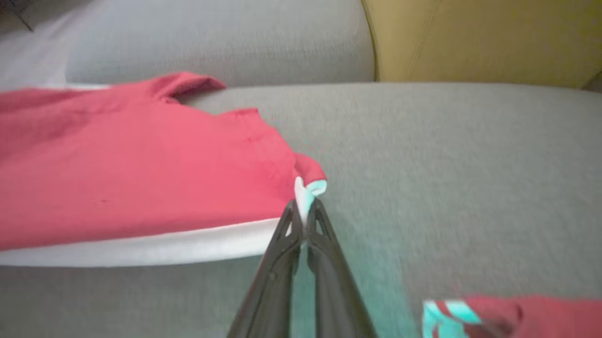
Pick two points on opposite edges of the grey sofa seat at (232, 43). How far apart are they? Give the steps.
Physical span: about 51.0 cm
Edges: (76, 43), (371, 43)
Span in the image = 371 - 76 = 295 px
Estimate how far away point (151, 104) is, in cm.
20.7
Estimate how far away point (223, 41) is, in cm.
35.0
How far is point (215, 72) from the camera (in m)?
0.359
